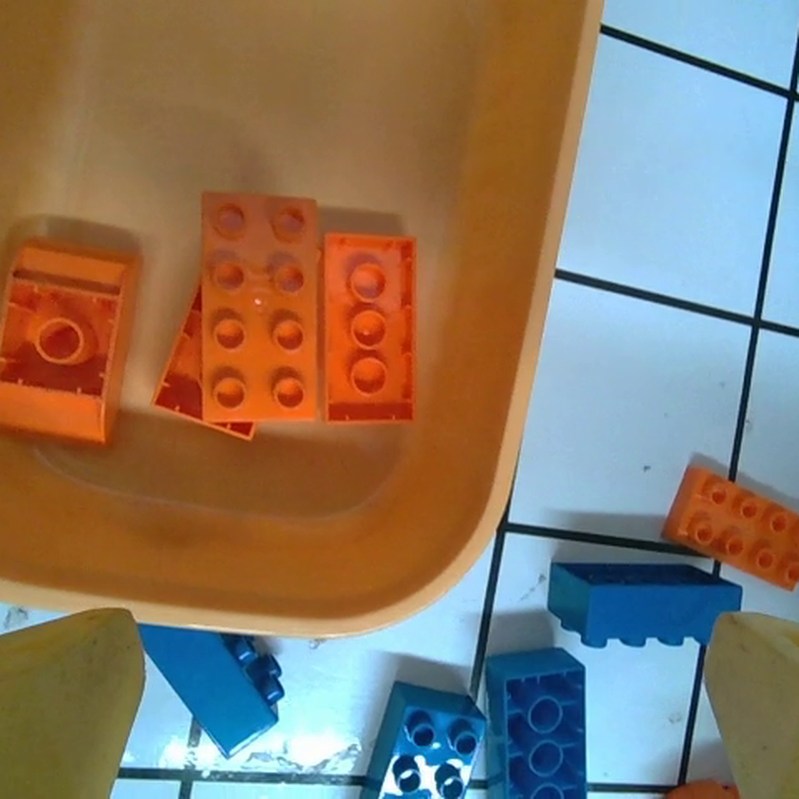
Q: Held up as a printed transparency and seen from its reverse side, which side of the orange brick located at (726, 523) would the orange-red lego located at (69, 295) be on, right or left? Return JSON.
A: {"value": "right"}
Q: If the square blue brick located at (630, 603) tows the orange-red lego located at (69, 295) behind it, which way is the pair heading in the image, right or left? Return JSON.
A: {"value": "right"}
Q: Suppose the orange brick located at (726, 523) gets flicked horizontally so it crosses the whole picture before leaving. Does it go left or right? Return JSON.
A: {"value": "left"}
